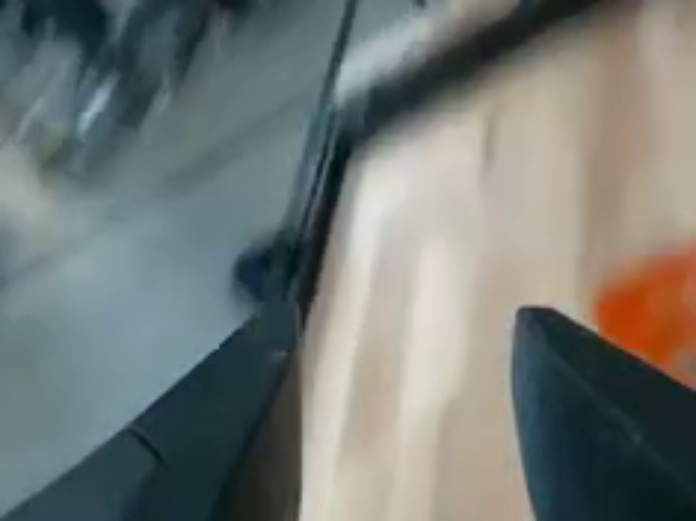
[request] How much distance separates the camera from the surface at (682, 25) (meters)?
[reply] 0.583 meters
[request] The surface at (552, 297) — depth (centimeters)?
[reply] 51.4 centimeters
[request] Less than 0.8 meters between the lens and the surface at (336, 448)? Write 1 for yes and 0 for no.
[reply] 1
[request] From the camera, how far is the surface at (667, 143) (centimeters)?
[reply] 52.7 centimeters
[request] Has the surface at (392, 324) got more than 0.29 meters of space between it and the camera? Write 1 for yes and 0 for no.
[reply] 1
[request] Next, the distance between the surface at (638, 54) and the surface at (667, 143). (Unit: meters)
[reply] 0.094 meters
